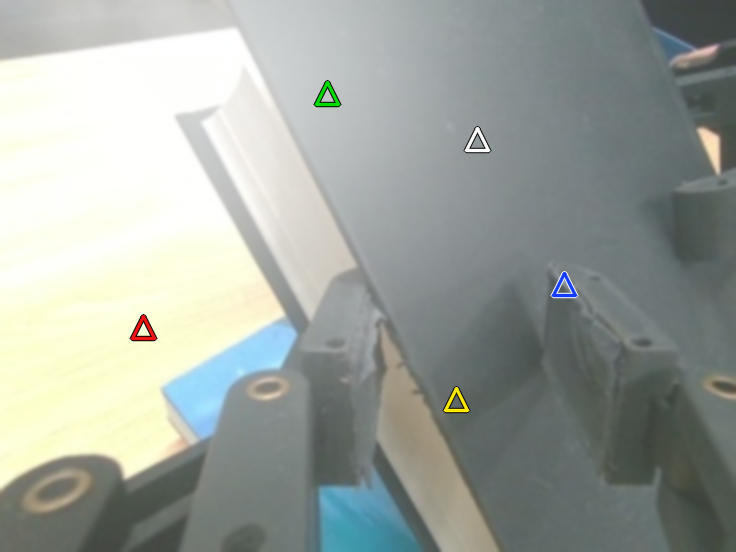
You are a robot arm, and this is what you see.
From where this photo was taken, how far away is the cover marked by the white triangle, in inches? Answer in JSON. {"estimate_in": 4.8}
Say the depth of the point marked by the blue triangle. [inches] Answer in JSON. {"estimate_in": 3.4}
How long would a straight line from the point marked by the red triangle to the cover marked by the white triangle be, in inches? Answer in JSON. {"estimate_in": 7.7}
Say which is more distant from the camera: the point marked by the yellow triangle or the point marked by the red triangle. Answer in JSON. {"estimate": "point marked by the red triangle"}
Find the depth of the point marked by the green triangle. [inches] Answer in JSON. {"estimate_in": 3.8}
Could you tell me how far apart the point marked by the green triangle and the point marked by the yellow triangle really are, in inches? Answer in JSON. {"estimate_in": 2.5}
